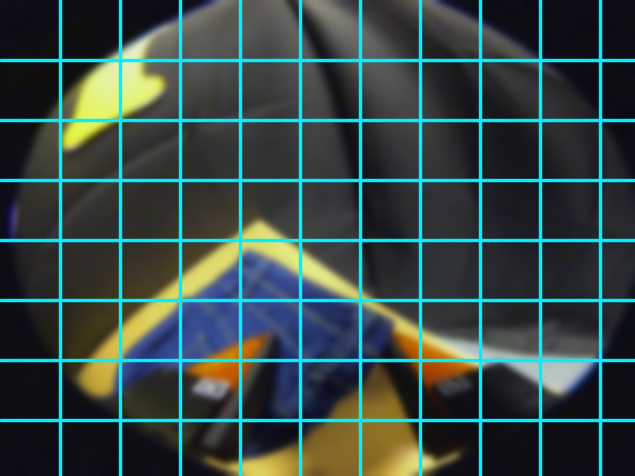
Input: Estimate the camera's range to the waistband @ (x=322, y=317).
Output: Approx. 6.1 in
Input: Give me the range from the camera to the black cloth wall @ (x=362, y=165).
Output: Approx. 19.7 in
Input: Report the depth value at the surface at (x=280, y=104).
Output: Approx. 12.4 in
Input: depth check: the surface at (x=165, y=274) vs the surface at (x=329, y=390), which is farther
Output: The surface at (x=165, y=274)
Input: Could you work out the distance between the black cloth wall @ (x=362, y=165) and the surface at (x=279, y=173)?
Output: Approx. 8.9 in
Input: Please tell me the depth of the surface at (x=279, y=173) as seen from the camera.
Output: Approx. 15.2 in
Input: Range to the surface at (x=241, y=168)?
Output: Approx. 12.7 in
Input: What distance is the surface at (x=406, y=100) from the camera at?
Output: Approx. 12.7 in
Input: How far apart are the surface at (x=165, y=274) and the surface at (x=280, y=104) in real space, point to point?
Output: Approx. 15.5 in
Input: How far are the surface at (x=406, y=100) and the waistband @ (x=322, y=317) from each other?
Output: Approx. 18.3 in
